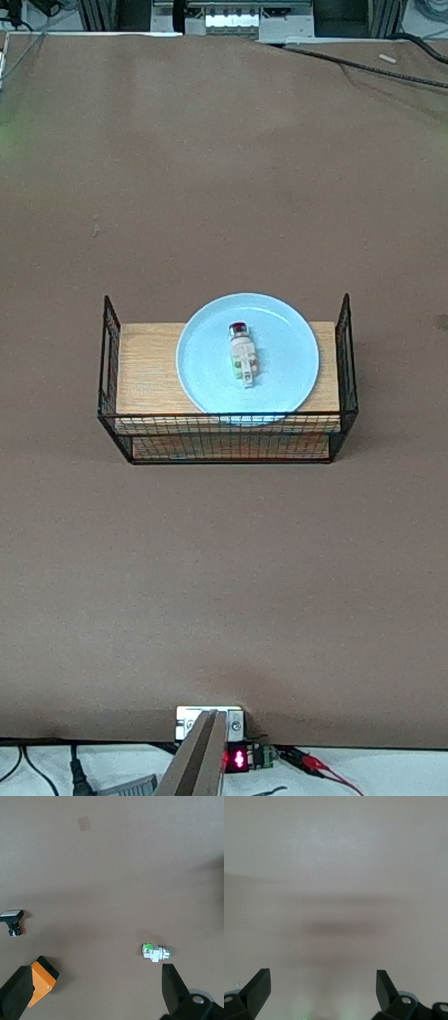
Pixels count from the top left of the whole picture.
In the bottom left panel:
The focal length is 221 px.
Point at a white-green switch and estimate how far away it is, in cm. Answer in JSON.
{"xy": [156, 952], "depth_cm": 50.5}
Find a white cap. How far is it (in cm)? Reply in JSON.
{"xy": [12, 919], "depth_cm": 50.9}
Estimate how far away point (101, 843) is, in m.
0.504
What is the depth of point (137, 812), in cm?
49.0
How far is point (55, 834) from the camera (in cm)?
50.6
